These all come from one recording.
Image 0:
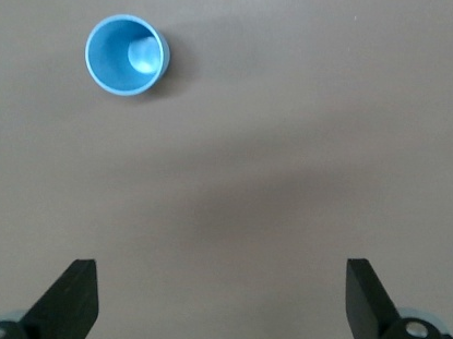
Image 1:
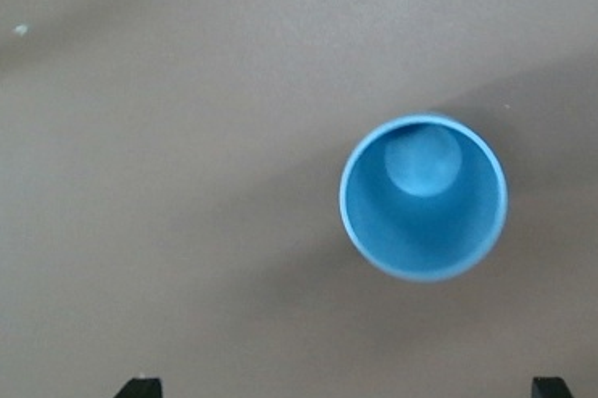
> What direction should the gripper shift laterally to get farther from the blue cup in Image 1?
left
